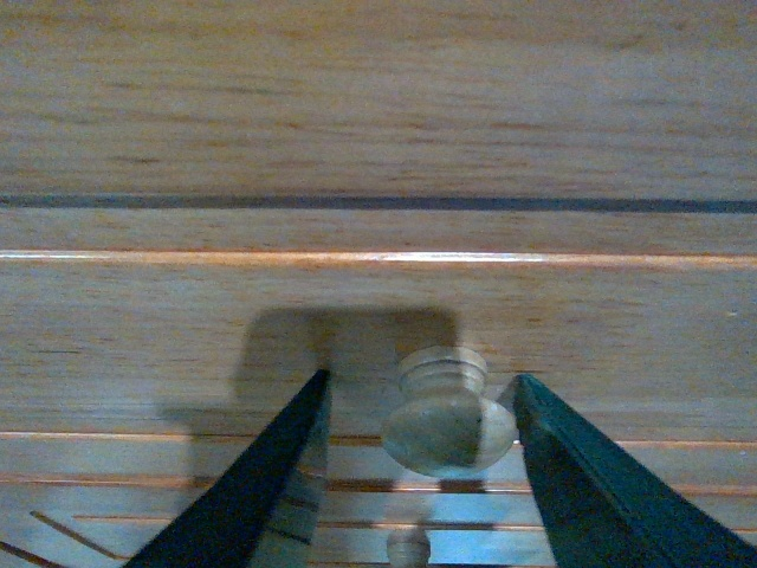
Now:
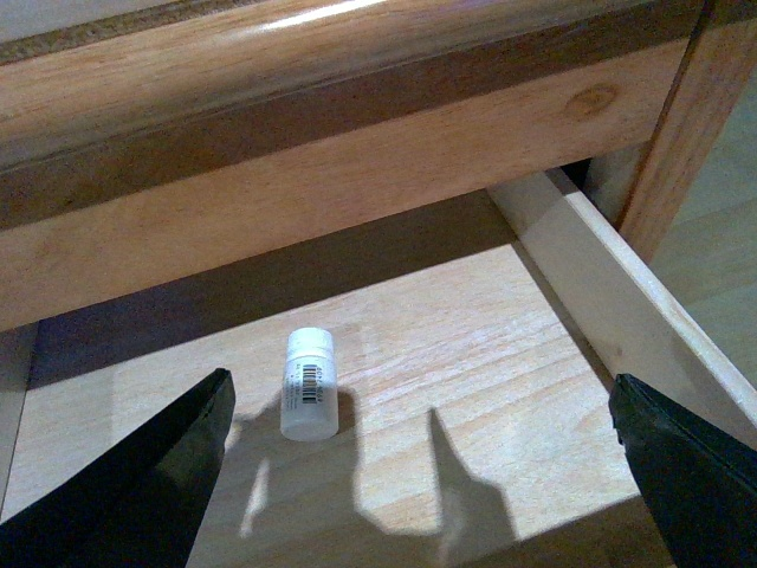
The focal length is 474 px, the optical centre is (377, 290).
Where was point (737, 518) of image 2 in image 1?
on the gripper
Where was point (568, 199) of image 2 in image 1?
out of view
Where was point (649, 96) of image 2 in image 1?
out of view
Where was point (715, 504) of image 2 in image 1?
on the gripper
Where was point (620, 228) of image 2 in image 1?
out of view
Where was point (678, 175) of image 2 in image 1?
out of view
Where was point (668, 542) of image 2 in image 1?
on the gripper
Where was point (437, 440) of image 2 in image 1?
out of view
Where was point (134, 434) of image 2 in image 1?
on the gripper
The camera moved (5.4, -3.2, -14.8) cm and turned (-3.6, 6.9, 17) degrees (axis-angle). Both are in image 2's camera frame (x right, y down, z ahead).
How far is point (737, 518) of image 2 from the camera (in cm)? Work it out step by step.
Same point in image 1: it moves with the camera, so can't triangulate
Depth by eye: about 7.0 cm
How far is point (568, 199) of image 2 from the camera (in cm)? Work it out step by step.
Same point in image 1: out of view, so can't triangulate
Depth by eye: about 25.0 cm
